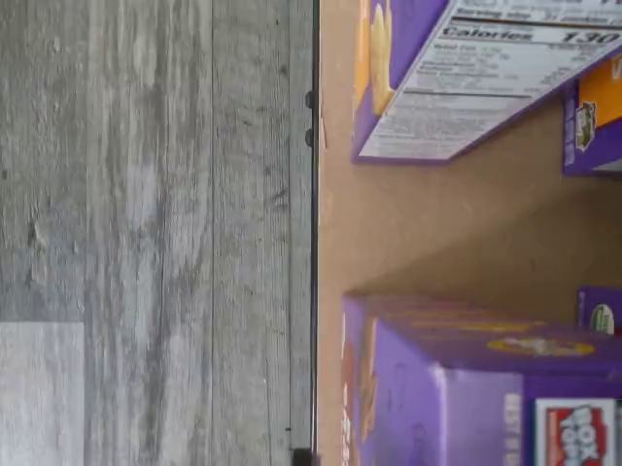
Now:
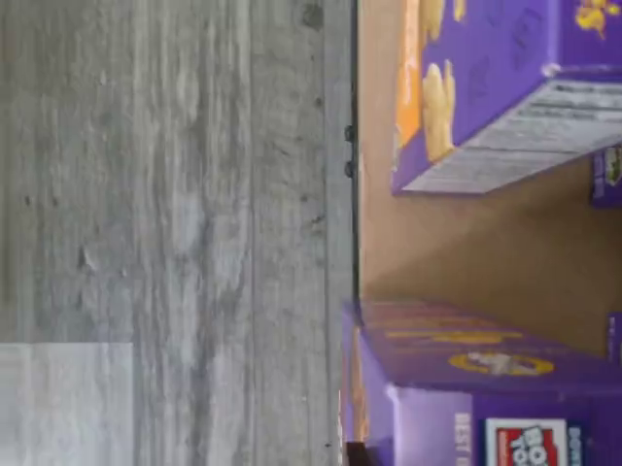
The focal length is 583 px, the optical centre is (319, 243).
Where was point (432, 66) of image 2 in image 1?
[377, 7]
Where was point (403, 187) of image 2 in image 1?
[360, 152]
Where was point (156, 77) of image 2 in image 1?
[112, 41]
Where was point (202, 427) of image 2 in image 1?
[157, 410]
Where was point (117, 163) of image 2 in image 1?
[69, 132]
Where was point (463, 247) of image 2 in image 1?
[426, 219]
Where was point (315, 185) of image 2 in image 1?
[278, 158]
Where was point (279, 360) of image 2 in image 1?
[239, 341]
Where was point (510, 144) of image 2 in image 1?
[451, 84]
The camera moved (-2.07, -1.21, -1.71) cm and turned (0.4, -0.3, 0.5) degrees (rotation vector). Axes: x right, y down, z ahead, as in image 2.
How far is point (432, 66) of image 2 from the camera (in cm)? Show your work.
Same point in image 1: (377, 7)
Lens distortion: small
With the camera's turn undone = (377, 7) rotated by (-0.4, 0.3, -0.5) degrees = (378, 11)
Disparity in y = 11 - 66 = -55 px
Pixels from centre = 11 - 243 = -232 px
Depth = (focal length * move down - pixels from centre * move ahead) / disparity = (583 * (-1.21) - (-232) * (-1.71)) / (-55) = (-705.43 - 396.72) / (-55) = -1102.15 / (-55) = 20.0 cm
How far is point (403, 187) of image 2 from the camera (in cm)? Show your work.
Same point in image 1: (360, 152)
Lens distortion: small
With the camera's turn undone = (360, 152) rotated by (-0.4, 0.3, -0.5) degrees = (362, 156)
Disparity in x = 362 - 403 = -41 px
Pixels from centre = 362 - 319 = 43 px
Depth = (focal length * move right - pixels from centre * move ahead) / disparity = (583 * (-2.07) - 43 * (-1.71)) / (-41) = (-1206.81 - (-73.53)) / (-41) = -1133.28 / (-41) = 27.6 cm
